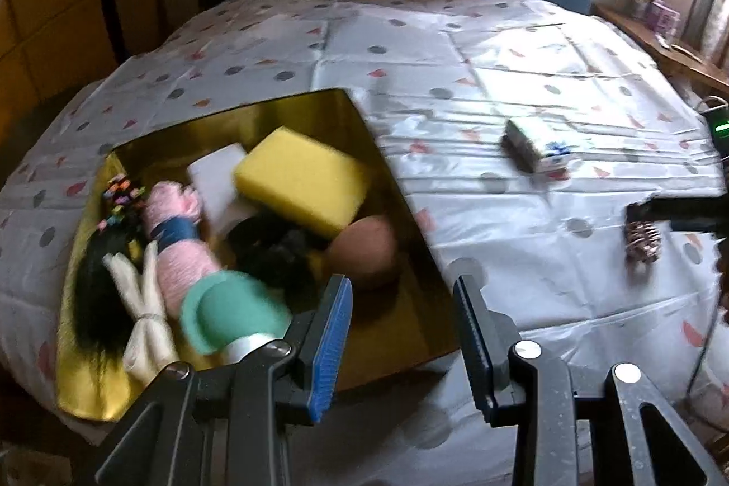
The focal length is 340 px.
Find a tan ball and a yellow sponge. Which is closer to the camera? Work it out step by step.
Tan ball: pixel (365, 252), depth: about 21.4 cm
Yellow sponge: pixel (303, 182), depth: about 24.9 cm
Depths: 21.4 < 24.9
Closer to the camera: tan ball
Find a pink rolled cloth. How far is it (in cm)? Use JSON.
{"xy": [178, 244], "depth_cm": 21.1}
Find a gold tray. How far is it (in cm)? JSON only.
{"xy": [387, 355], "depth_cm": 20.8}
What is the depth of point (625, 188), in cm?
35.1
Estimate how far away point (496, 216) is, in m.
0.30
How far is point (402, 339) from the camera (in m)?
0.22
